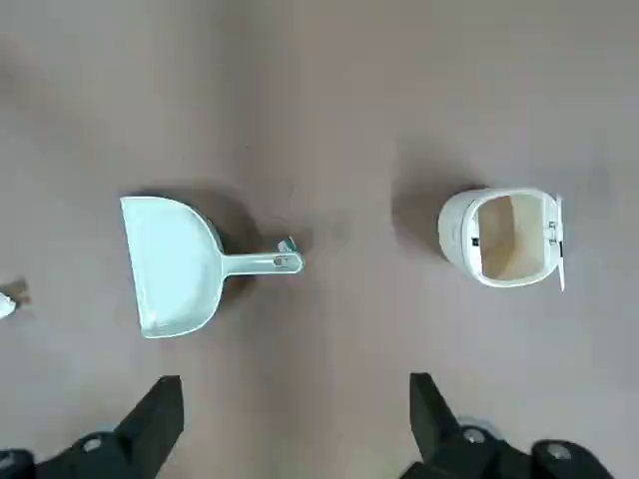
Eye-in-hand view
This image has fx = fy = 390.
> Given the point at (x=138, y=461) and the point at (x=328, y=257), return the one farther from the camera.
the point at (x=328, y=257)
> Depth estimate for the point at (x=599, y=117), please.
roughly 60.6cm
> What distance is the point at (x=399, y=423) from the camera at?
roughly 67.6cm
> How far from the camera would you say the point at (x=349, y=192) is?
roughly 62.1cm
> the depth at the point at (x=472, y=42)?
roughly 58.8cm
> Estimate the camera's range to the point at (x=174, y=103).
roughly 60.1cm
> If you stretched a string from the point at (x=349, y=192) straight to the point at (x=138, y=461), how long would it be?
roughly 54.0cm
